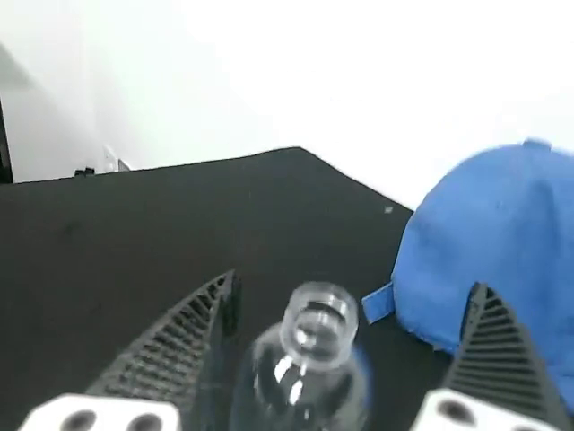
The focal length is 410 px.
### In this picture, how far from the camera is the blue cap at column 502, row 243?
22.7 cm or so.

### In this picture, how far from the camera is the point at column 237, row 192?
41.1 cm or so.

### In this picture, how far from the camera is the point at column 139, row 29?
97.3 cm or so.

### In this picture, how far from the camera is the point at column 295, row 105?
60.2 cm or so.

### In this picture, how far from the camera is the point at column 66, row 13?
126.1 cm or so.

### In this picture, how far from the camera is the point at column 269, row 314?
26.3 cm or so.

